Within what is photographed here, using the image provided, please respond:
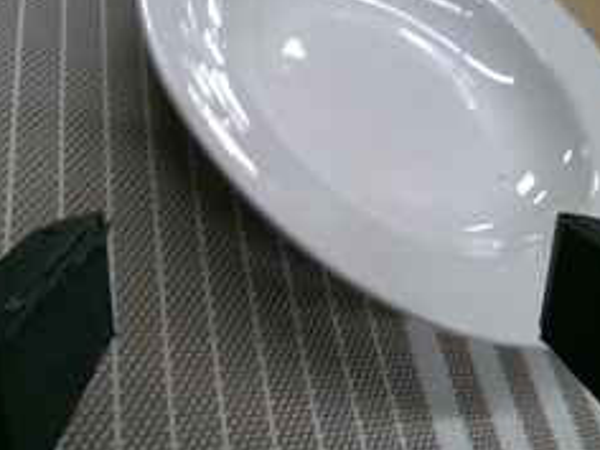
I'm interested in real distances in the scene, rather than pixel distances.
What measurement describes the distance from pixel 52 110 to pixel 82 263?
0.10 metres

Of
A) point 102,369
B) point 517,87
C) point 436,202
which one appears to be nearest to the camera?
point 102,369

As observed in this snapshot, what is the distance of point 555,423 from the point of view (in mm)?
183

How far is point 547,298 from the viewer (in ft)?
0.31

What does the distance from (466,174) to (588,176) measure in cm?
4.6

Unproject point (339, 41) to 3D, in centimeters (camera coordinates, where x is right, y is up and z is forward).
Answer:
(1.6, 7.6, 22.8)

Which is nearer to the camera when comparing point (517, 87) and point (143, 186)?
point (143, 186)

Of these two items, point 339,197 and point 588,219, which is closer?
point 588,219

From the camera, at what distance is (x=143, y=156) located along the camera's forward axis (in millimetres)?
165

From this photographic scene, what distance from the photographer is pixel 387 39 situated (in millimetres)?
245

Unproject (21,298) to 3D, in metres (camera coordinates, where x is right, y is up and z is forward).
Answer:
(-0.034, -0.009, 0.066)

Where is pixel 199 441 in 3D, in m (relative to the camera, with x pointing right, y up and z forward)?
(-0.024, -0.052, 0.133)

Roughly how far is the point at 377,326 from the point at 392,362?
1.1 cm

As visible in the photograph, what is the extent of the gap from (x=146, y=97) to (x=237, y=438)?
0.353 feet

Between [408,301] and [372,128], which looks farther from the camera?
[372,128]

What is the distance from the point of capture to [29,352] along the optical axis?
0.07 meters

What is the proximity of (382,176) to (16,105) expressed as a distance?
0.12m

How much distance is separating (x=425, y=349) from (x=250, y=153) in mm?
85

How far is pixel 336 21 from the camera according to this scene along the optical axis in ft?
0.76

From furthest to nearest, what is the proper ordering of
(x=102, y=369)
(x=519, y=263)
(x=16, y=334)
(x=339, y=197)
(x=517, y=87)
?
(x=517, y=87), (x=519, y=263), (x=339, y=197), (x=102, y=369), (x=16, y=334)

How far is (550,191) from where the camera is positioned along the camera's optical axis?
21.9cm

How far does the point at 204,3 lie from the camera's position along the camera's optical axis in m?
0.16

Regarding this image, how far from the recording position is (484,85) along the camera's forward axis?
0.25 metres
